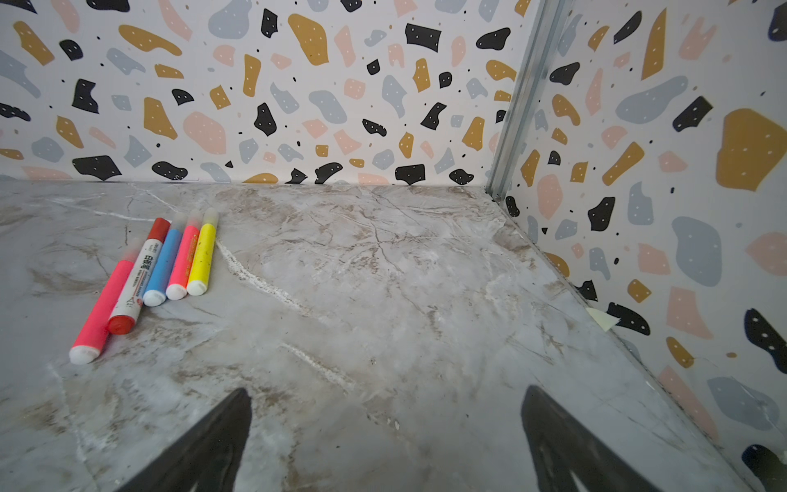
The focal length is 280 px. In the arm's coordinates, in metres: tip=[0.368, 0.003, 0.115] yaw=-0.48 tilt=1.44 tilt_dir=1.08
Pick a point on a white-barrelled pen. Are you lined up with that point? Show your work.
White-barrelled pen: at (137, 276)
Where the gripper would land if lowered vertically: below the picture
Gap right in the picture: about -0.215 m
Gap up in the picture: about 0.142 m
Picture right, in the arm's axes = (cos(yaw), sin(yaw)) = (cos(-0.48), sin(-0.48)) = (0.887, -0.462)
Picture up, in the arm's axes = (-sin(yaw), cos(yaw)) = (0.462, 0.887)
Move = gap right * picture right + gap up * picture up = -0.215 * (0.887, -0.462) + 0.142 * (0.462, 0.887) = (-0.125, 0.225) m
New position = tip + move = (0.368, 0.003) + (-0.125, 0.225) = (0.243, 0.228) m
Distance to move = sqrt((-0.125)^2 + 0.225^2) = 0.257 m
Lined up (within 0.02 m)? 0.257 >= 0.02, so no
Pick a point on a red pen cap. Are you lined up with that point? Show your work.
Red pen cap: at (159, 228)
Where the gripper would land if lowered vertically: below the picture
Gap right in the picture: about -0.241 m
Gap up in the picture: about 0.213 m
Picture right, in the arm's axes = (cos(yaw), sin(yaw)) = (cos(-0.48), sin(-0.48)) = (0.887, -0.462)
Picture up, in the arm's axes = (-sin(yaw), cos(yaw)) = (0.462, 0.887)
Move = gap right * picture right + gap up * picture up = -0.241 * (0.887, -0.462) + 0.213 * (0.462, 0.887) = (-0.115, 0.300) m
New position = tip + move = (0.368, 0.003) + (-0.115, 0.300) = (0.253, 0.303) m
Distance to move = sqrt((-0.115)^2 + 0.300^2) = 0.321 m
Lined up (within 0.02 m)? 0.321 >= 0.02, so no
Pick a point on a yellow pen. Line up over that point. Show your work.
Yellow pen: at (201, 253)
Where the gripper would land if lowered vertically: below the picture
Gap right in the picture: about -0.179 m
Gap up in the picture: about 0.180 m
Picture right, in the arm's axes = (cos(yaw), sin(yaw)) = (cos(-0.48), sin(-0.48)) = (0.887, -0.462)
Picture up, in the arm's axes = (-sin(yaw), cos(yaw)) = (0.462, 0.887)
Move = gap right * picture right + gap up * picture up = -0.179 * (0.887, -0.462) + 0.180 * (0.462, 0.887) = (-0.076, 0.242) m
New position = tip + move = (0.368, 0.003) + (-0.076, 0.242) = (0.292, 0.245) m
Distance to move = sqrt((-0.076)^2 + 0.242^2) = 0.254 m
Already lined up (within 0.02 m)? 0.254 >= 0.02, so no
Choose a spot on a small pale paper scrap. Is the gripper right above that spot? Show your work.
Small pale paper scrap: at (600, 317)
Where the gripper would land if lowered vertically: below the picture
Gap right in the picture: about 0.238 m
Gap up in the picture: about 0.147 m
Picture right, in the arm's axes = (cos(yaw), sin(yaw)) = (cos(-0.48), sin(-0.48)) = (0.887, -0.462)
Picture up, in the arm's axes = (-sin(yaw), cos(yaw)) = (0.462, 0.887)
Move = gap right * picture right + gap up * picture up = 0.238 * (0.887, -0.462) + 0.147 * (0.462, 0.887) = (0.279, 0.020) m
New position = tip + move = (0.368, 0.003) + (0.279, 0.020) = (0.647, 0.023) m
Distance to move = sqrt(0.279^2 + 0.020^2) = 0.280 m
Lined up (within 0.02 m)? 0.280 >= 0.02, so no
